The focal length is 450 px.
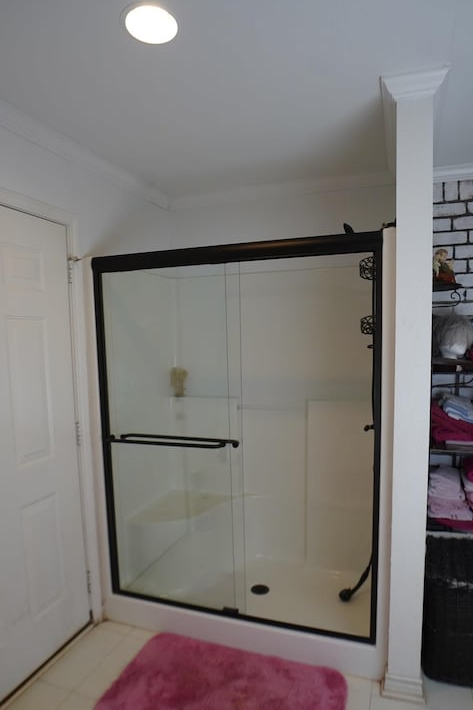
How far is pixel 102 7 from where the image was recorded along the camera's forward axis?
133 cm

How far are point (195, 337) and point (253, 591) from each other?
1395mm

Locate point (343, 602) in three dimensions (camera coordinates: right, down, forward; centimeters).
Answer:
(54, 125, 215)

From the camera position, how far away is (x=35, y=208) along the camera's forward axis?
1.99 m

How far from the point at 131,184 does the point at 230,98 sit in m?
1.00

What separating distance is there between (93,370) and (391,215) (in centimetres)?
185

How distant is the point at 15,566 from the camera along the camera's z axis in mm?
1831

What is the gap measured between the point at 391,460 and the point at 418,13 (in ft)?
4.80

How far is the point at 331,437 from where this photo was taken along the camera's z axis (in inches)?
101

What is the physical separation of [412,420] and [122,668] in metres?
1.68

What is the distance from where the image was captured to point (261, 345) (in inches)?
111

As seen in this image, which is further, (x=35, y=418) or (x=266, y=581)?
(x=266, y=581)

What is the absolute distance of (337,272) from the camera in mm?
2577

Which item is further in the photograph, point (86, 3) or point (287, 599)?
point (287, 599)

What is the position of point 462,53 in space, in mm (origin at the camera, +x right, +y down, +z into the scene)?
(729, -962, 1540)

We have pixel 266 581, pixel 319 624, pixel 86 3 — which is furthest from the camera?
pixel 266 581

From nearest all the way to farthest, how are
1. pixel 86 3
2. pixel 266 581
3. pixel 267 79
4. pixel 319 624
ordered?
pixel 86 3, pixel 267 79, pixel 319 624, pixel 266 581

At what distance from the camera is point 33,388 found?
196 centimetres

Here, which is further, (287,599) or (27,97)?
(287,599)

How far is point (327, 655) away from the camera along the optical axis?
1893 millimetres

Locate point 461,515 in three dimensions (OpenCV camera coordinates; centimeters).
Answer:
(110, 79, 213)

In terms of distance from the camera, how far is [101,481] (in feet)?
7.50

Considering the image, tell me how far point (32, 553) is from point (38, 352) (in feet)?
2.91
